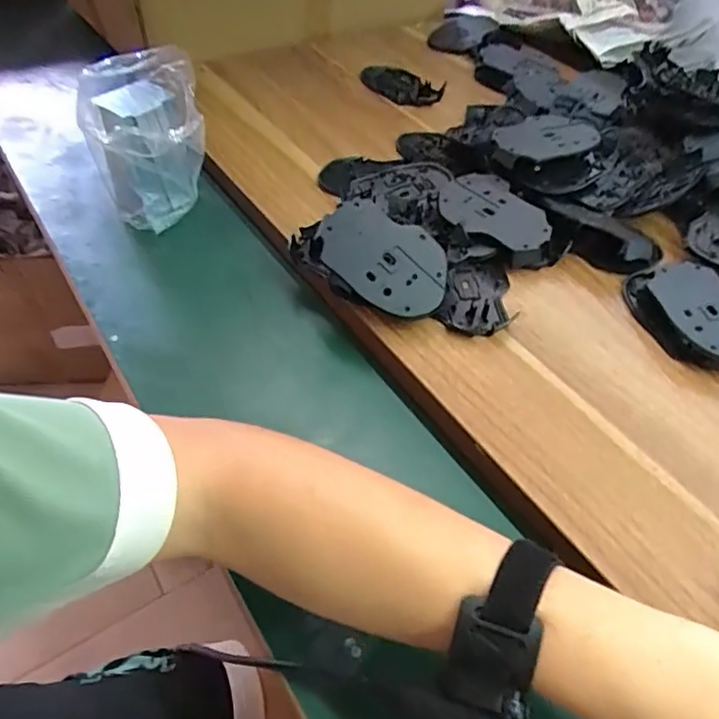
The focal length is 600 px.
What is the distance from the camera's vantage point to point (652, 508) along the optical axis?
38.3cm

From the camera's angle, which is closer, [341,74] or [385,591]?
[385,591]

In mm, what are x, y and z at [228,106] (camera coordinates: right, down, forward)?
(-142, -274, 650)

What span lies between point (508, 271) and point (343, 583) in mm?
341

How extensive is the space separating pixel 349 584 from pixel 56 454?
5.49 inches

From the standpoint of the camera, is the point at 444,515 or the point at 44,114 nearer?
the point at 444,515

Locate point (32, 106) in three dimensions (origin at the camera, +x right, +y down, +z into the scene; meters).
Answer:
(-0.382, -0.295, 0.701)

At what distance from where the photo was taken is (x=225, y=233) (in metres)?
0.565

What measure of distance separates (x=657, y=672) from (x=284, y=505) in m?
0.169

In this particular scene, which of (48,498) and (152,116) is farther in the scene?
(152,116)

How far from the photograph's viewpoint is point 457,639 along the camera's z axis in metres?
0.259

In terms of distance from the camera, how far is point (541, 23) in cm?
89.3

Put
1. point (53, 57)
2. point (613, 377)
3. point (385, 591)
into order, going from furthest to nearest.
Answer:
point (53, 57), point (613, 377), point (385, 591)

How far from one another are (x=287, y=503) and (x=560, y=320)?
30.2 centimetres

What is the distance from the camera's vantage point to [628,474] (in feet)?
1.310

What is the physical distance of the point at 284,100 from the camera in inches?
27.01

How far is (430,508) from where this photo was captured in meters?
0.293

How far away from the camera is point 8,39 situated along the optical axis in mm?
798

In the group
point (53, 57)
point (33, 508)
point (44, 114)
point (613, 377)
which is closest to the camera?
point (33, 508)

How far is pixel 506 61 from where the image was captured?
806 millimetres

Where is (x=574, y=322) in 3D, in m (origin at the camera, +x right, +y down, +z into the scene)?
(0.175, -0.030, 0.490)

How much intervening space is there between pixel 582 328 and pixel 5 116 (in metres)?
0.672

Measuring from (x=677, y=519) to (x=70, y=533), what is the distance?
1.143 ft
